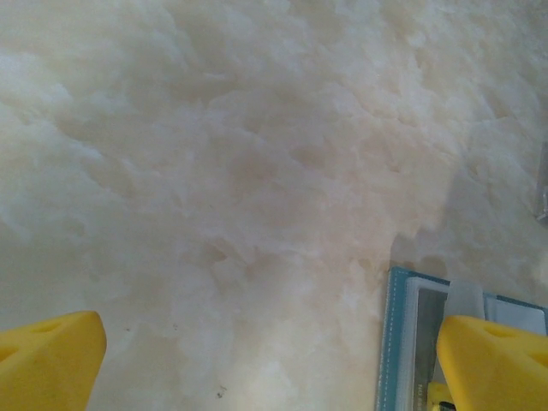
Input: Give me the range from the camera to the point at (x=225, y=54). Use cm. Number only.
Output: 21.2
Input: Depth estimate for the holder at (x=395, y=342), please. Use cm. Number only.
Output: 20.1
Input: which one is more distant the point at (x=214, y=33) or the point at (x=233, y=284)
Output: point at (x=214, y=33)
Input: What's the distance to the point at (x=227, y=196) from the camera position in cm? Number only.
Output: 18.9
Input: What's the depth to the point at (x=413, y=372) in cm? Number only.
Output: 19.6
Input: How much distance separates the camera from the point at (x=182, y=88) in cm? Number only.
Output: 19.5
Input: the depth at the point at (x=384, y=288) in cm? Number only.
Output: 21.3
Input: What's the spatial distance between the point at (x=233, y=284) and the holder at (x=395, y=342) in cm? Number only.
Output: 10.5
